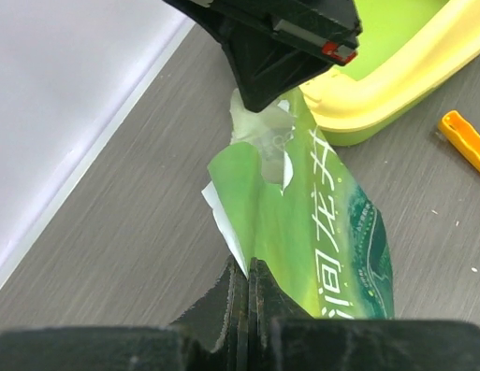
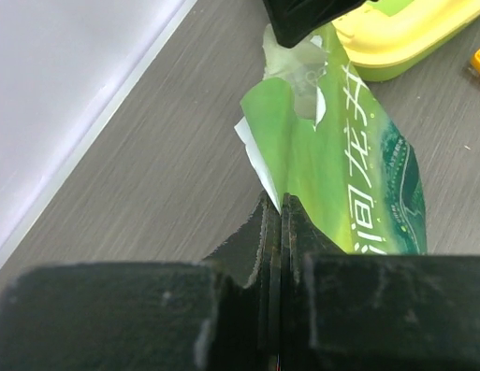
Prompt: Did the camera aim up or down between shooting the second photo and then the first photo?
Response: up

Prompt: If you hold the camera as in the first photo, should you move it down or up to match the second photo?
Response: down

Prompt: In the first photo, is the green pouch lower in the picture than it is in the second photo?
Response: yes

